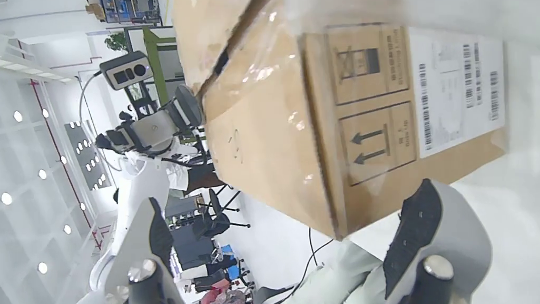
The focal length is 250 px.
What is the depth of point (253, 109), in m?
0.170
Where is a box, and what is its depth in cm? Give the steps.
Position in the image: (326, 127)
Edge pixels: (327, 234), (377, 23)
Span in the image = √((377 - 327)² + (234 - 23)²) = 217 px
True span ≈ 10.2 cm
Distance = focal length · true span / span in the image = 250 · 10.2 / 217 = 11.8 cm
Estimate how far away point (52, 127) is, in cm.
570.1
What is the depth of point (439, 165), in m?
0.147
